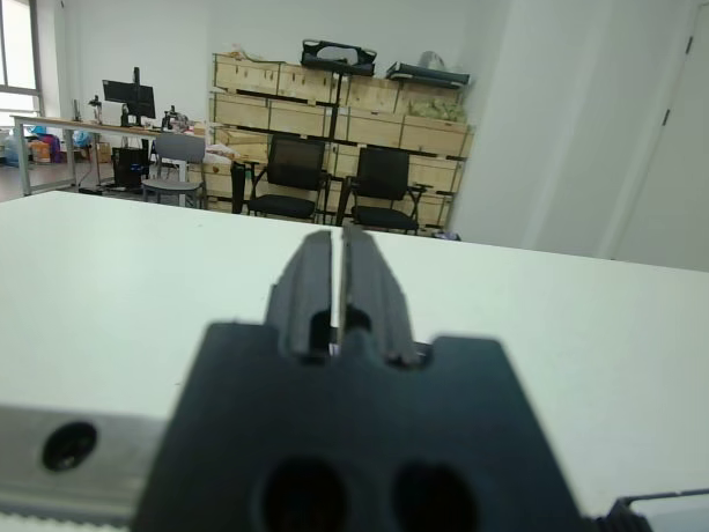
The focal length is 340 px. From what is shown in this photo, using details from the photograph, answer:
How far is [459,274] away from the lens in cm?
50.8

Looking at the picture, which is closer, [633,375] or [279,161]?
[633,375]

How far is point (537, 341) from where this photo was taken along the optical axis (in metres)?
0.348

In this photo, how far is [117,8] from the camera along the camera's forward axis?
315.2 centimetres

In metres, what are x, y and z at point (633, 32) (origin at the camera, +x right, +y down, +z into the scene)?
(1.706, -1.428, 2.110)

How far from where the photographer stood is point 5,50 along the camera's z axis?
10.768 feet

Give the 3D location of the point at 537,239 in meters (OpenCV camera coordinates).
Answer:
(1.330, -0.190, 2.569)

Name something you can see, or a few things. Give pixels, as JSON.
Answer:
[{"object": "bright window", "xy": [6, 39]}]

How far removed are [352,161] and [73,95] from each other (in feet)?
10.375

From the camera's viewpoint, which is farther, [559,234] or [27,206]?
[559,234]

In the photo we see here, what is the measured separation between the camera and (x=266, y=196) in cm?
264.3

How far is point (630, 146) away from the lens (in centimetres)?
230.4

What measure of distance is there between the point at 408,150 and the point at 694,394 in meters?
2.826

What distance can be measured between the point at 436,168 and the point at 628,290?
8.139ft

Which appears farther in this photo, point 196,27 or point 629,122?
point 196,27

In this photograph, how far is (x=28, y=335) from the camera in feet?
0.752

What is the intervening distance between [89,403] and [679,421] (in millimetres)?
403

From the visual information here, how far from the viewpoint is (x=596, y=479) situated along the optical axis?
7.76 inches
